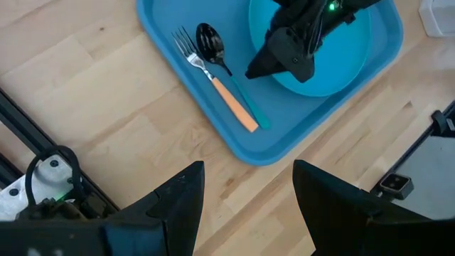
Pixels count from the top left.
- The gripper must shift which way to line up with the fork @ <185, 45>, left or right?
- Left.
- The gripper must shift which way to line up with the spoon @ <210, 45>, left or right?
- Left.
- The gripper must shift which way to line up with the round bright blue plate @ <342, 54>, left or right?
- Right.
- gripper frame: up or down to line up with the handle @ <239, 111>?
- Down.
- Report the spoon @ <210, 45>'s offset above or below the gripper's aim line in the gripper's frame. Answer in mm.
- Up by 57 millimeters.
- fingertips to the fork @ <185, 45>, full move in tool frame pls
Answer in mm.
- Left by 80 millimeters, up by 58 millimeters and forward by 289 millimeters.
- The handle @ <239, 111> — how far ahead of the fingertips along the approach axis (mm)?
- 280 millimeters.
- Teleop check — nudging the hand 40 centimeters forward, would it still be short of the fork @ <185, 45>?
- No.
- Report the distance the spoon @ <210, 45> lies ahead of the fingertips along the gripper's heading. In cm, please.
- 29.1 centimeters.
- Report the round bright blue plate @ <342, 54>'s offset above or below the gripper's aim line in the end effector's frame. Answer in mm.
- Up by 42 millimeters.
